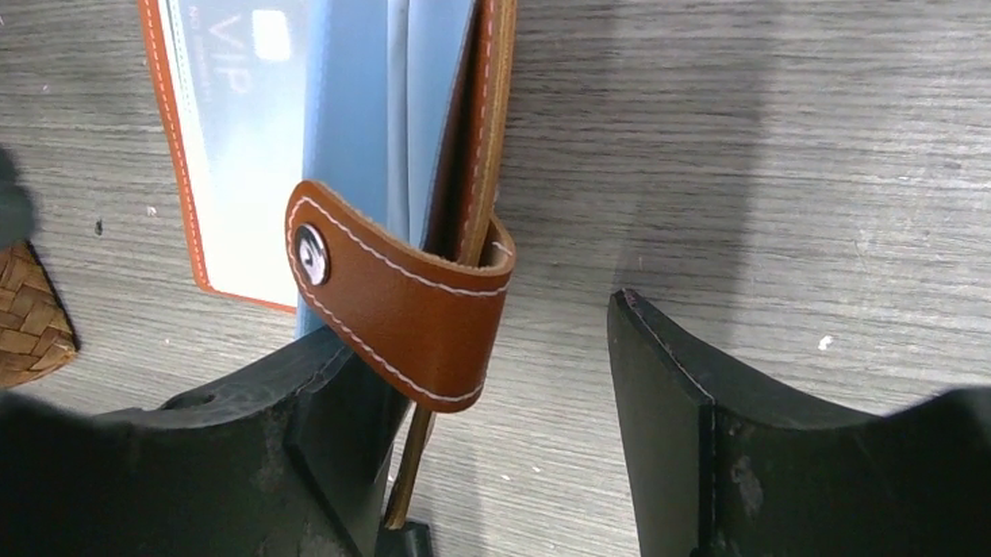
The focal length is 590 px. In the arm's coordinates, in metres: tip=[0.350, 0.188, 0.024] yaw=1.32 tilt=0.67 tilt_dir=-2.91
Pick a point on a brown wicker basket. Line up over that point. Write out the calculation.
Brown wicker basket: pixel (8, 337)
Spot straight below the gripper: (523, 284)
Offset right in the image: about -0.194 m
Offset up in the image: about -0.040 m
Image right, in the arm's axes = (cos(yaw), sin(yaw)) = (cos(1.32), sin(1.32)) = (0.248, 0.969)
Image up, in the arm's axes = (-sin(yaw), cos(yaw)) = (-0.969, 0.248)
Move = offset right * image right + offset up * image up = -0.194 * (0.248, 0.969) + (-0.040) * (-0.969, 0.248) = (-0.009, -0.198) m
New position = tip + move = (0.350, 0.188) + (-0.009, -0.198) = (0.341, -0.010) m
Distance to move = sqrt((-0.009)^2 + (-0.198)^2) = 0.198 m
Already lined up (within 0.02 m)? 0.198 >= 0.02, so no
